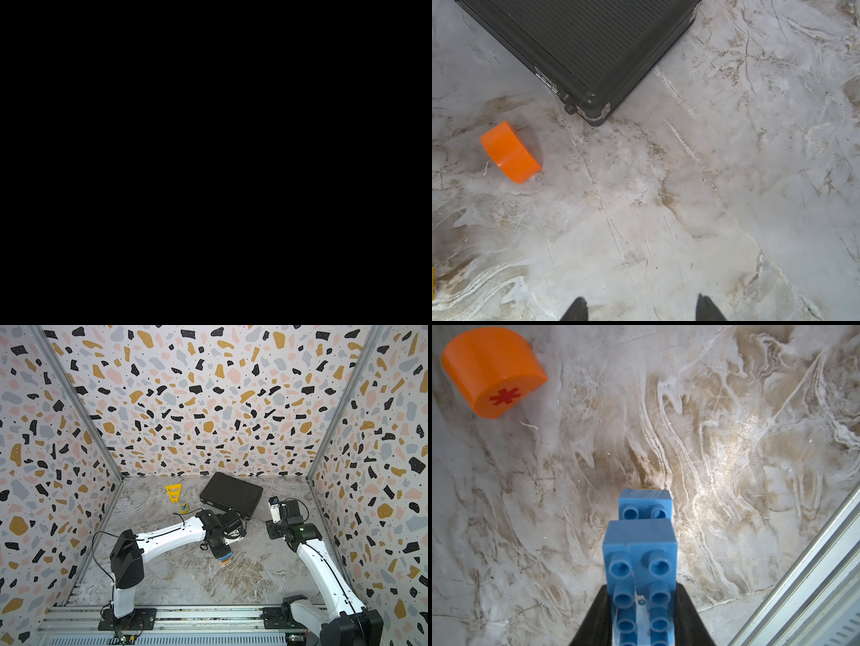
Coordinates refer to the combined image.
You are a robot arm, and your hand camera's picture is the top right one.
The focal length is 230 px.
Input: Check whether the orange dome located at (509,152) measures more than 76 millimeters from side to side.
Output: no
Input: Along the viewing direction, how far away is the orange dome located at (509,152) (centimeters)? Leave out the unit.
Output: 24.3
